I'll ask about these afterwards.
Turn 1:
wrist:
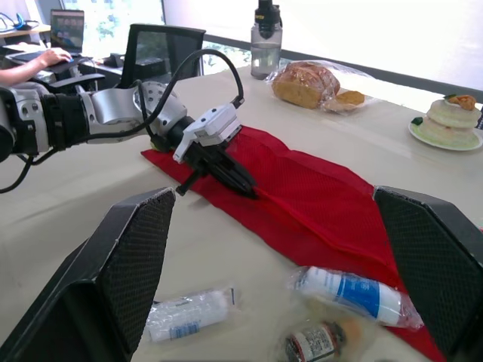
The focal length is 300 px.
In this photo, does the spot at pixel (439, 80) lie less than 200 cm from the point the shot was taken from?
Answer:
Yes.
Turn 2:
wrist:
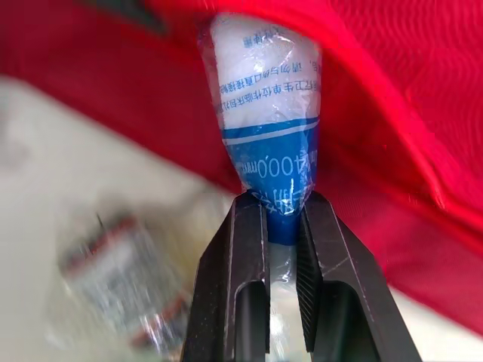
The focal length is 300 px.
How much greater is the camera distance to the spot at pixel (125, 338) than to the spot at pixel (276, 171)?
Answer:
About 3.7 cm.
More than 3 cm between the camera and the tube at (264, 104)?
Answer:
Yes.
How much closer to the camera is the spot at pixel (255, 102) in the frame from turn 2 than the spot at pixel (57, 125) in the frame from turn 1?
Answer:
25.0 cm.
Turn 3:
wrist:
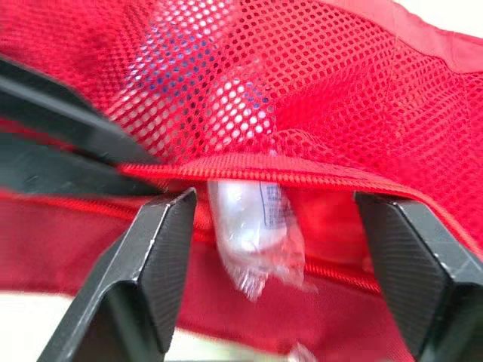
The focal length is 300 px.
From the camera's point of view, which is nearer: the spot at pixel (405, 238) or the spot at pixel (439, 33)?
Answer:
The spot at pixel (405, 238).
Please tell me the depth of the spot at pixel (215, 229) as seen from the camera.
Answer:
About 11.1 cm.
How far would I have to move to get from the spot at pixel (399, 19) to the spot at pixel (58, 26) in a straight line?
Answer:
About 16.3 cm.
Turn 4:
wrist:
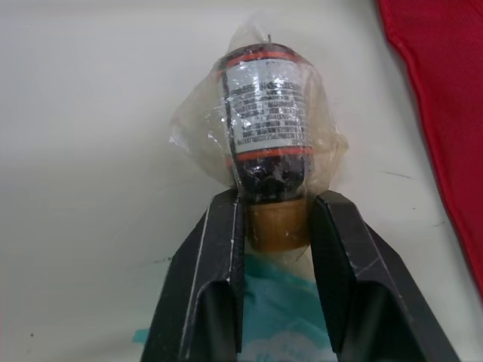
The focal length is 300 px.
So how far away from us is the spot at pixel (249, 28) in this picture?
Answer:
About 10.8 cm.
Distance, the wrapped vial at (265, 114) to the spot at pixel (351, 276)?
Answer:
About 4.8 cm.
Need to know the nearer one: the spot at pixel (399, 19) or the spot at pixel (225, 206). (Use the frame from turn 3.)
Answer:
The spot at pixel (225, 206).
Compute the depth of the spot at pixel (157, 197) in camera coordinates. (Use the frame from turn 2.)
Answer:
About 10.8 cm.
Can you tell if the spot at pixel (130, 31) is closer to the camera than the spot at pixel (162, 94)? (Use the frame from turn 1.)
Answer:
No.
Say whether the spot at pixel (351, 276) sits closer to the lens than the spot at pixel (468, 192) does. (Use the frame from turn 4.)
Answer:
Yes.
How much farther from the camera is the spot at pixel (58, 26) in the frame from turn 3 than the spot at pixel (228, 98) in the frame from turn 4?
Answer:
3.7 cm.
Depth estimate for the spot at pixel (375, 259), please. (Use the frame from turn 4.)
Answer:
About 6.2 cm.
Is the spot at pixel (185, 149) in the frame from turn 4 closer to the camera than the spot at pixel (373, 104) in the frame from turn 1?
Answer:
Yes.
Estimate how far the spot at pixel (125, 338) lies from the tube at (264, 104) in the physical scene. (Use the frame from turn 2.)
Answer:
About 10.1 cm.
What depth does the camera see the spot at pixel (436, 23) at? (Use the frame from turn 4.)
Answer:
About 11.7 cm.
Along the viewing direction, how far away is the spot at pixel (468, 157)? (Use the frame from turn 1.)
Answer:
About 48.3 cm.
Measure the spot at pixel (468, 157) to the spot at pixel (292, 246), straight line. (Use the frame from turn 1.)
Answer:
About 37.3 cm.
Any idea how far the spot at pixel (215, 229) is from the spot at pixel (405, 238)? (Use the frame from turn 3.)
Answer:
About 6.4 cm.
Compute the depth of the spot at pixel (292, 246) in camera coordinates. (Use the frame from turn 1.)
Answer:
About 32.6 cm.
